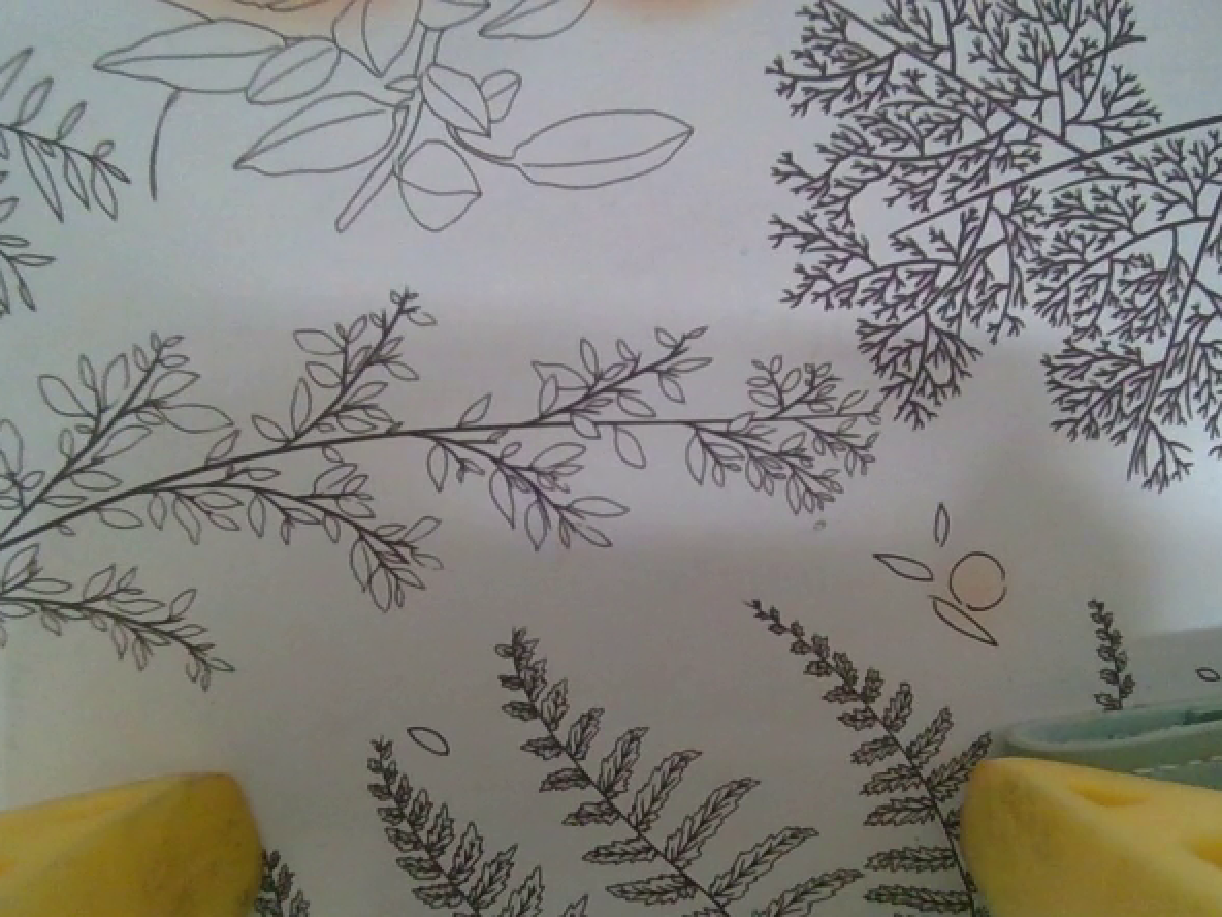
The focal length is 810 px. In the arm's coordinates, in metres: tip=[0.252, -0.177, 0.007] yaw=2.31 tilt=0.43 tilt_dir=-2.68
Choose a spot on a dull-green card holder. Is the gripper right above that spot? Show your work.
Dull-green card holder: pixel (1208, 742)
Going straight down, the gripper lands at: (626, 788)
Error right in the picture ≈ 0.074 m
Error up in the picture ≈ 0.002 m
Picture right, in the arm's axes = (cos(yaw), sin(yaw)) = (cos(2.31), sin(2.31)) = (-0.674, 0.739)
Picture up, in the arm's axes = (-sin(yaw), cos(yaw)) = (-0.739, -0.674)
Move = error right * picture right + error up * picture up = 0.074 * (-0.674, 0.739) + 0.002 * (-0.739, -0.674) = (-0.051, 0.053) m
Goal = tip + move = (0.252, -0.177) + (-0.051, 0.053) = (0.201, -0.124) m
Distance to move = sqrt((-0.051)^2 + 0.053^2) = 0.074 m
Lined up (within 0.02 m)? 0.074 >= 0.02, so no
